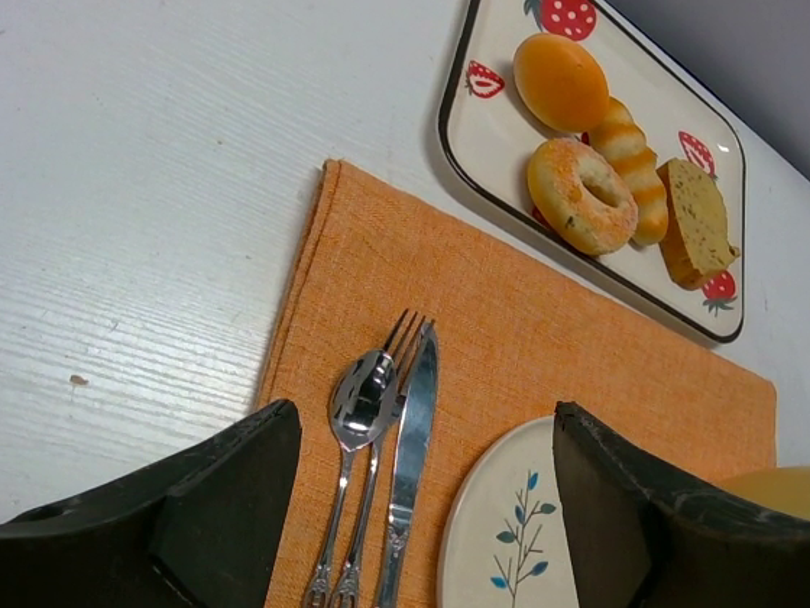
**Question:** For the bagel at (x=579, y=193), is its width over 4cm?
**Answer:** Yes

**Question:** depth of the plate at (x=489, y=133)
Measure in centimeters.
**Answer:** About 42.0cm from the camera.

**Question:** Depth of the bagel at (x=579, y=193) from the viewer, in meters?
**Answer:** Roughly 0.401m from the viewpoint.

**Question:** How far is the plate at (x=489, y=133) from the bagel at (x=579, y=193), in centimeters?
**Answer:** That's roughly 8.1cm.

